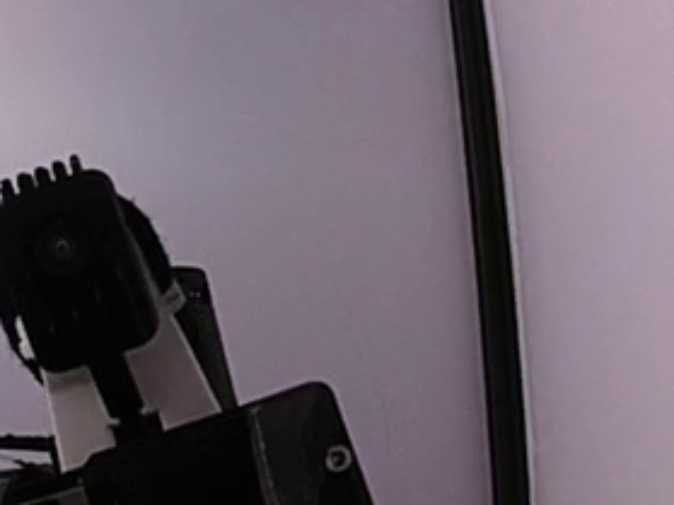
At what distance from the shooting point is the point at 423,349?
80.9 cm

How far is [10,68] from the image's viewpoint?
78.5cm

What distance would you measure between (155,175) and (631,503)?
523 mm

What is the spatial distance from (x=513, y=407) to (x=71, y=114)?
52.2cm

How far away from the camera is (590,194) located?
627 mm

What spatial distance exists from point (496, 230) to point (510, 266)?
1.53 inches

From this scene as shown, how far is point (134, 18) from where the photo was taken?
2.662 feet

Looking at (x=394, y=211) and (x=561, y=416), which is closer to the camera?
(x=561, y=416)

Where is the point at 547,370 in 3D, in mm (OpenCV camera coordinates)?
(189, 107, 727)

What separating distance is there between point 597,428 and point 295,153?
0.393m

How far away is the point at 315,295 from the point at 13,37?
0.408 metres

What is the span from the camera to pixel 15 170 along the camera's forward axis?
772 mm

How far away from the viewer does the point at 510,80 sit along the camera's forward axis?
791mm

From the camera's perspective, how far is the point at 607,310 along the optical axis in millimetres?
607

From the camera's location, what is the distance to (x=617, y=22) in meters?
0.569

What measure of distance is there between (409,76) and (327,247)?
20.2cm

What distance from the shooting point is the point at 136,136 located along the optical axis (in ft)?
2.608

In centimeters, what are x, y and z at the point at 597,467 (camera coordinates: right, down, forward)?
(20.9, 17.3, 62.8)

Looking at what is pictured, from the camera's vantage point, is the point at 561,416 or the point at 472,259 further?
the point at 472,259

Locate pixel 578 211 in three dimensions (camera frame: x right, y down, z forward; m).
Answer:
(0.196, -0.033, 0.652)
